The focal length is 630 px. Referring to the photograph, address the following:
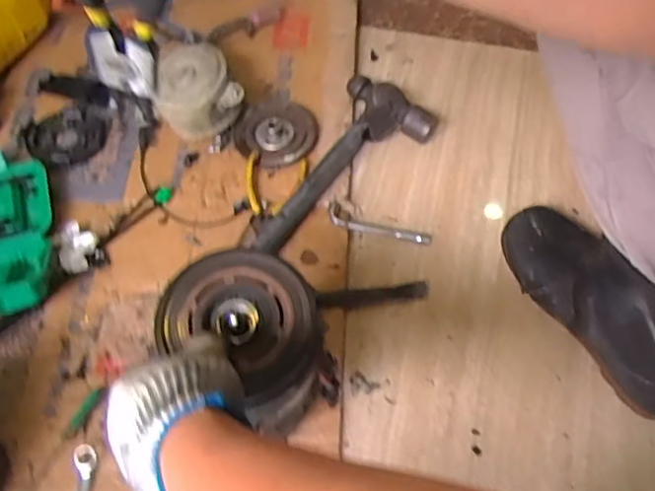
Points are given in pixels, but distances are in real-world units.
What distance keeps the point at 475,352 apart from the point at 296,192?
0.268 metres

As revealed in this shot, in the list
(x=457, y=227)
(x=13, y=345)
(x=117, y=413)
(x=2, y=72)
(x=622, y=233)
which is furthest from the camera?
(x=2, y=72)

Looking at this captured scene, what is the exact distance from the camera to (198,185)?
28.88 inches

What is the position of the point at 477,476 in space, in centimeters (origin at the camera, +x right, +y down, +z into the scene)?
(14.0, 21.6, 58.5)

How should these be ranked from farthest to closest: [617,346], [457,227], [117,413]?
[457,227]
[617,346]
[117,413]

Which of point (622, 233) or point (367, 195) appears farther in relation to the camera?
point (367, 195)

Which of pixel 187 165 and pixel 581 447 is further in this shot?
pixel 187 165

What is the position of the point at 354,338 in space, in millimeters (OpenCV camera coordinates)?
(28, 97, 654)

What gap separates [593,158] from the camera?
0.470 m

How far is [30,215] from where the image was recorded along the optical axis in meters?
0.713

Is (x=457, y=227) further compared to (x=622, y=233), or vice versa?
(x=457, y=227)

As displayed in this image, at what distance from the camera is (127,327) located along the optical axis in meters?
0.652

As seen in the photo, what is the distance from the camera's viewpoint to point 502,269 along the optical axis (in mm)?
698

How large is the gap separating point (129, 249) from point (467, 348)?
0.381m

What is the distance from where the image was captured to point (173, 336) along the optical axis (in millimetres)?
430

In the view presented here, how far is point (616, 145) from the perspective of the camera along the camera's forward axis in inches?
18.07

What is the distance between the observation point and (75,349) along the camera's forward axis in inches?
25.26

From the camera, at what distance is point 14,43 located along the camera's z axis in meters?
0.792

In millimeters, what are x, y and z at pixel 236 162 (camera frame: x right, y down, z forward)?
(-110, -100, 753)

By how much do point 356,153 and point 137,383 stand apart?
46.3cm

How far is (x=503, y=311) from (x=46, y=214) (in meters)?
0.521

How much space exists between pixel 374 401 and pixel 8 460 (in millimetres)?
348

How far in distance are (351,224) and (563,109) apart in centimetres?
29.8
